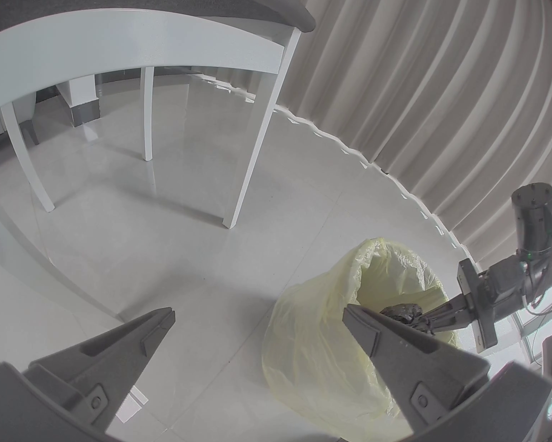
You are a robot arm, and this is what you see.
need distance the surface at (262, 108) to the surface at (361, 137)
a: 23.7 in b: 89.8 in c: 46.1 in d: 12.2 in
c
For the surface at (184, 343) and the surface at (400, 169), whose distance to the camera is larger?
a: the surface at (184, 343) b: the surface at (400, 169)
b
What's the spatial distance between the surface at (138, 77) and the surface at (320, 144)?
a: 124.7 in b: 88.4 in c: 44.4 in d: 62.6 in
d
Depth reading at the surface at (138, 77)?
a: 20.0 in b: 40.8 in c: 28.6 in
b
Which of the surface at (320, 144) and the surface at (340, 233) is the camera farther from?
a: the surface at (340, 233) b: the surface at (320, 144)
b
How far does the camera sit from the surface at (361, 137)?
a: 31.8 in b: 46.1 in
b
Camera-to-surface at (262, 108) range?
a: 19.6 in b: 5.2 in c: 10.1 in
c
